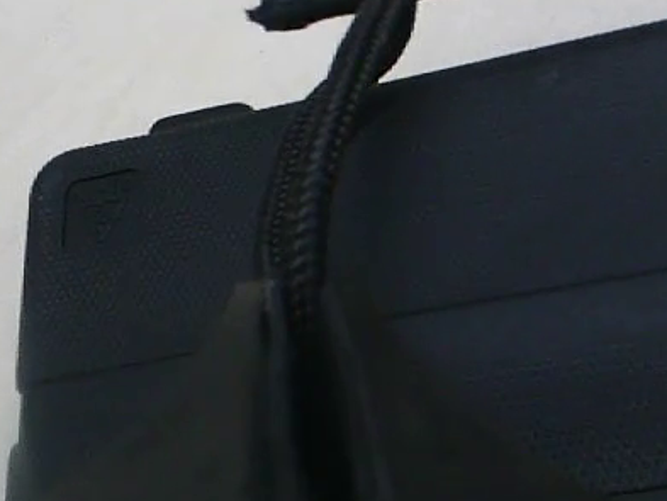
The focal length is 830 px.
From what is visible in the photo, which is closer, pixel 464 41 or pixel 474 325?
pixel 474 325

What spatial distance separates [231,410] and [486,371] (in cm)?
9.6

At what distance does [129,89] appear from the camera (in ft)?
0.973

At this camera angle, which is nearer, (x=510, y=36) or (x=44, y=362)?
(x=44, y=362)

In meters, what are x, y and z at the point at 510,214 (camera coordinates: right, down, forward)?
(0.038, -0.008, 0.182)

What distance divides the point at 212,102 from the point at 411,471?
0.233 m

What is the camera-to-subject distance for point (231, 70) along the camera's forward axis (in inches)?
11.55

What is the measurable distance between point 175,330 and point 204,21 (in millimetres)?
157

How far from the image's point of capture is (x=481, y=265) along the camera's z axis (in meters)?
0.179

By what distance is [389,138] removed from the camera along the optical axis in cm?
19.7

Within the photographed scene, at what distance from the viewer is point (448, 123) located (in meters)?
0.195

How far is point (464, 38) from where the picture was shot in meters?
0.282

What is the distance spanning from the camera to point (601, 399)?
163 mm

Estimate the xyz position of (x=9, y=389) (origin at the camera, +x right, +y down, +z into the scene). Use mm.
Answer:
(-96, 41, 252)

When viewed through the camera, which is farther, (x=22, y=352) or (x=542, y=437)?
(x=22, y=352)

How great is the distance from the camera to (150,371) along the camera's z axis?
0.188m

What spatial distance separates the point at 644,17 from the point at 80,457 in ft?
0.704
